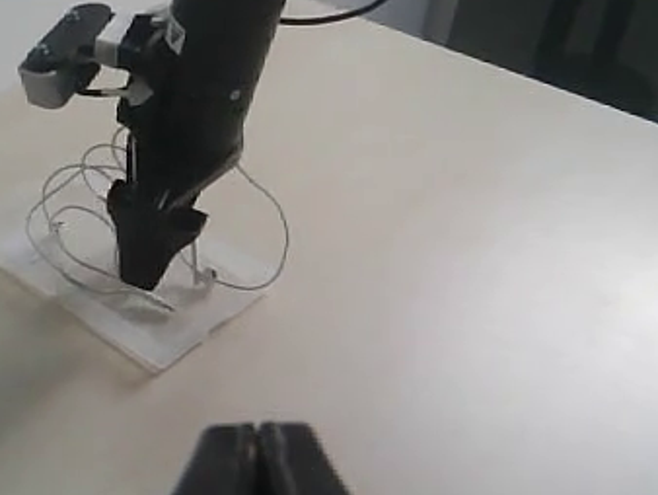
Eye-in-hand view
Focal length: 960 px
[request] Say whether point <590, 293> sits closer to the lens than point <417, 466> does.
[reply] No.
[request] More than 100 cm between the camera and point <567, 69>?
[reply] Yes.
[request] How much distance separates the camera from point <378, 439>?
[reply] 54.4 cm.
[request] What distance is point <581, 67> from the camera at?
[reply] 276.8 cm.
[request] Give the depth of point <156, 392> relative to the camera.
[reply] 54.6 cm.
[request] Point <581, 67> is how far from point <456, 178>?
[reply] 211.4 cm.
